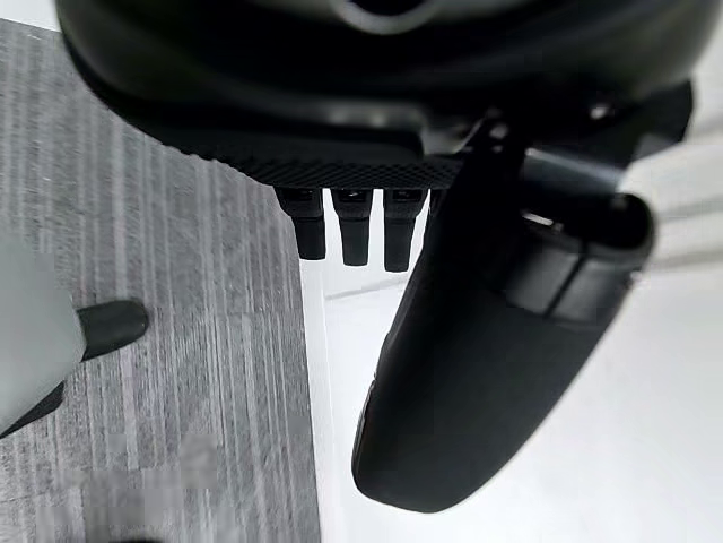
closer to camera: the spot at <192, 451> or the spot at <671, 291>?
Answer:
the spot at <671, 291>
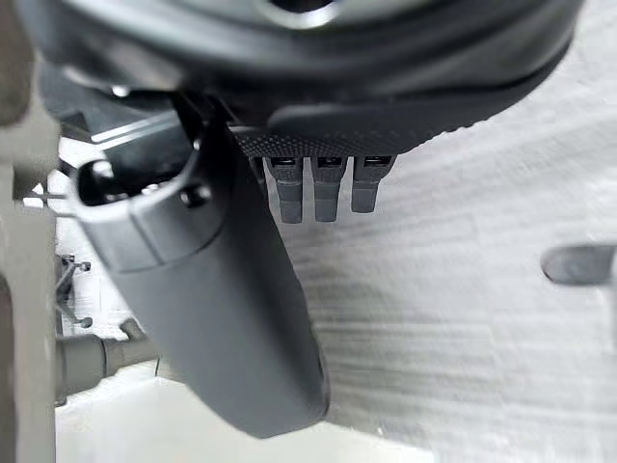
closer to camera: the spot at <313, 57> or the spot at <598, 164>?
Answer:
the spot at <313, 57>
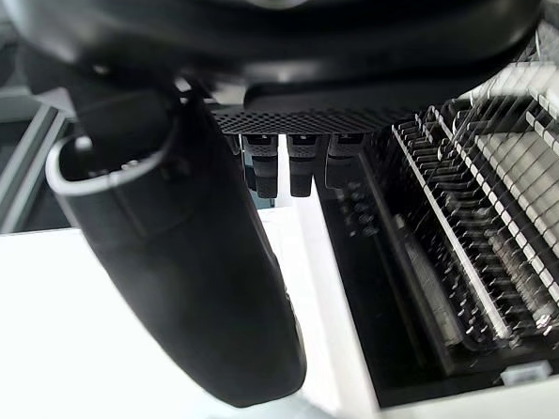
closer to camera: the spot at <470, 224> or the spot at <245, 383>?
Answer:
the spot at <245, 383>
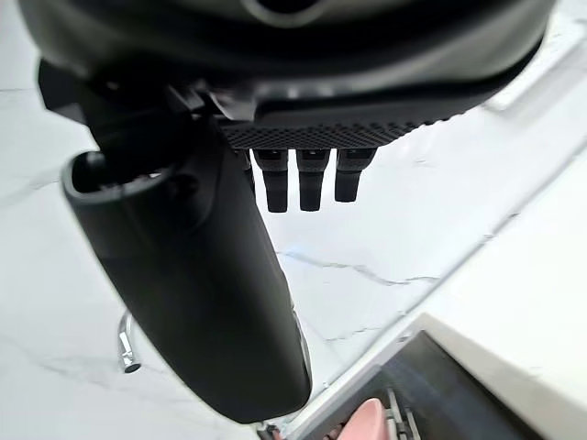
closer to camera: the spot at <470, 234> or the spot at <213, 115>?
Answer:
the spot at <213, 115>
